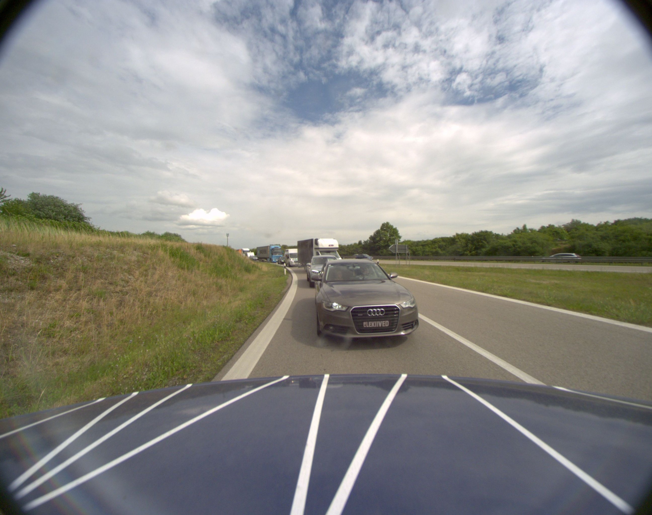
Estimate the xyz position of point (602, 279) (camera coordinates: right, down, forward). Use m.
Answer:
(18.52, 1.26, 15.40)

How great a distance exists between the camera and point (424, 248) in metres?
62.5

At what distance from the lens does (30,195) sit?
152 ft

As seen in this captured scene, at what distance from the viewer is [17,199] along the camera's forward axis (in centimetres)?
3887

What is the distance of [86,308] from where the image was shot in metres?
5.81

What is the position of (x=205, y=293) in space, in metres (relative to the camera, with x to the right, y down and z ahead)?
(-5.45, 1.48, 10.24)

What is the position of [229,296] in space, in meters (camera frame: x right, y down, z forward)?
(-4.81, 1.77, 11.21)

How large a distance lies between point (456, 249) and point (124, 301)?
61.1 meters

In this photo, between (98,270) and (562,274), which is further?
(562,274)

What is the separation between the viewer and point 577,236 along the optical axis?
41943 millimetres

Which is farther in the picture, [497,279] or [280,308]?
[497,279]

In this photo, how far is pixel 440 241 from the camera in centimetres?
6278

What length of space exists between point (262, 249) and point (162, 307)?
5437 centimetres

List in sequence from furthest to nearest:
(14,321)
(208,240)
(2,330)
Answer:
1. (208,240)
2. (14,321)
3. (2,330)

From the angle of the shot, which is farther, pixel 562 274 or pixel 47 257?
pixel 562 274

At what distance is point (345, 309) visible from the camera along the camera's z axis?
377 centimetres

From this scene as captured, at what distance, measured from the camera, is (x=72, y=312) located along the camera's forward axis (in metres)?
5.48

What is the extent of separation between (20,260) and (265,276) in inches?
562

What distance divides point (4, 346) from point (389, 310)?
673 cm

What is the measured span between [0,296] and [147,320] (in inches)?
106

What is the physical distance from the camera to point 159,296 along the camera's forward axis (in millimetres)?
8427

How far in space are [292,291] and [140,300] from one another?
5666 mm

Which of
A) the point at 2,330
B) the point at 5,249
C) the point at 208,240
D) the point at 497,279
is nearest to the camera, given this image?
the point at 2,330
